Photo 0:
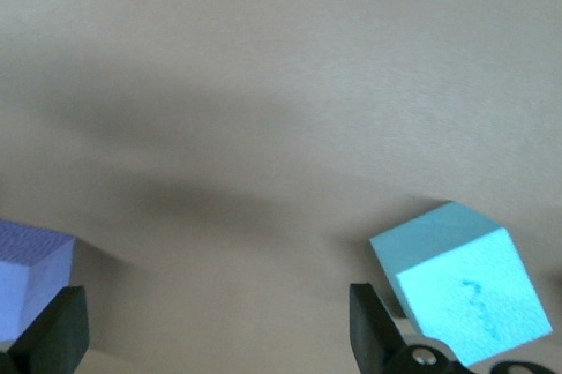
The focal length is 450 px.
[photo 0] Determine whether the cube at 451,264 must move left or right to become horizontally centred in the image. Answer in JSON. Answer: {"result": "left"}
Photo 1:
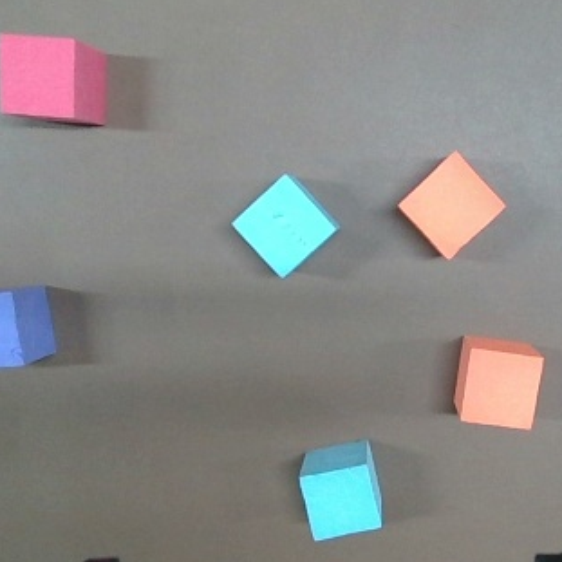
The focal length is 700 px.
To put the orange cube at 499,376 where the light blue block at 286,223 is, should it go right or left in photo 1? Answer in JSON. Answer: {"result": "left"}
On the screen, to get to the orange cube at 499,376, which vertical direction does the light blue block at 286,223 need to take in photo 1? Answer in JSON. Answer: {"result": "down"}
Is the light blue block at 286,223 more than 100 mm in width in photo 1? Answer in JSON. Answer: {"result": false}
